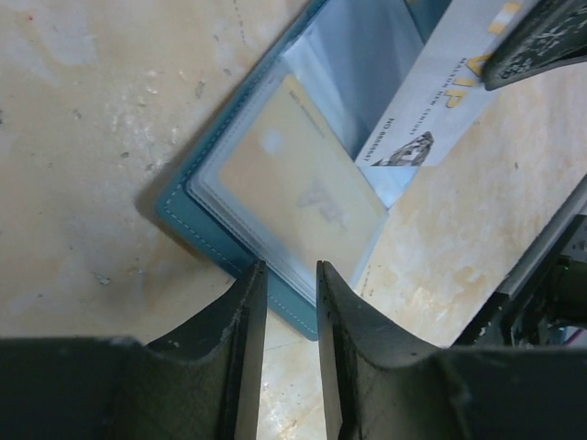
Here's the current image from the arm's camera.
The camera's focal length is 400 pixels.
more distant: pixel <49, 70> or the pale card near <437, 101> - the pale card near <437, 101>
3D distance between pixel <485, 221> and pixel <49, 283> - 0.281 metres
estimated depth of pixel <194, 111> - 0.138 metres
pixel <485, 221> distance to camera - 0.295 metres
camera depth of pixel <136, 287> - 0.133 metres
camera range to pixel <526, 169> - 0.332 metres
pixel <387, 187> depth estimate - 0.199 metres
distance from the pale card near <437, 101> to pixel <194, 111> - 0.101 metres
